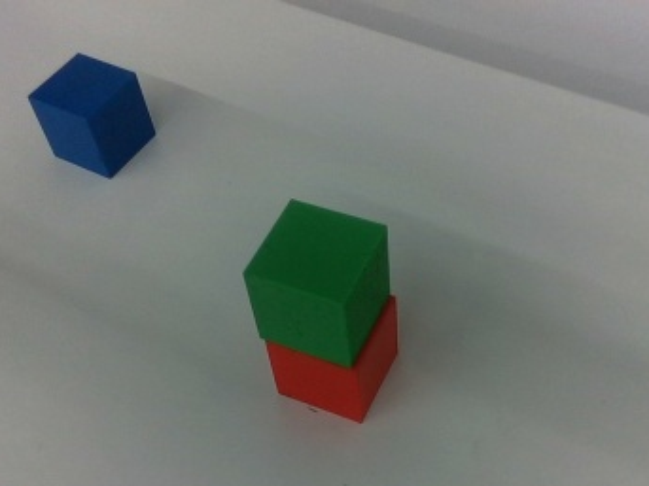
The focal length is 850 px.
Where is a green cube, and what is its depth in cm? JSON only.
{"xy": [316, 277], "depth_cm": 37.8}
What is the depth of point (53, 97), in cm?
54.3
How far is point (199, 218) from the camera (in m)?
0.529
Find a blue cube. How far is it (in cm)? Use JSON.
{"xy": [95, 114], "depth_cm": 53.2}
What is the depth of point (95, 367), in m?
0.475
